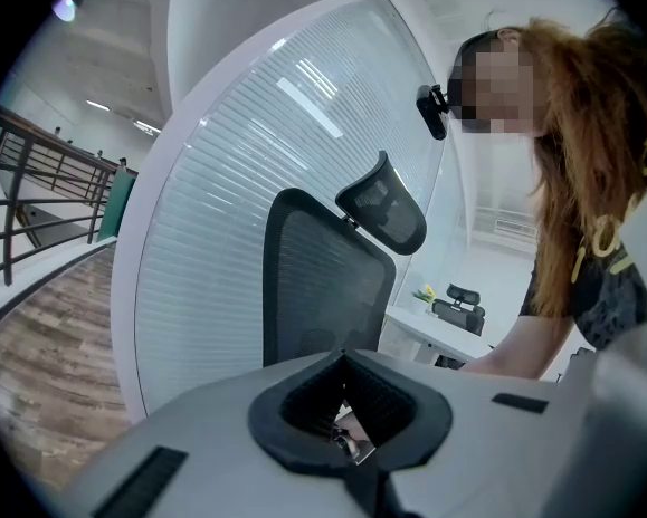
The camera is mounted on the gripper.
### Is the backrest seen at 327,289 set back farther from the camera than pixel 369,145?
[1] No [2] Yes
1

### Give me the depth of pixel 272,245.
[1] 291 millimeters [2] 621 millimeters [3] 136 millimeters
1

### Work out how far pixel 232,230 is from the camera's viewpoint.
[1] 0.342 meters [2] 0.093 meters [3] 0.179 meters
1

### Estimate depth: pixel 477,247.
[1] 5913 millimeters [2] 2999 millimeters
2

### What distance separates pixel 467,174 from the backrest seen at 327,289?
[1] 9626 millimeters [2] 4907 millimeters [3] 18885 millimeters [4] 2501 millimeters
4

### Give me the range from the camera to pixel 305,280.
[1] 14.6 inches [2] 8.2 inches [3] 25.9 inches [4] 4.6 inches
1

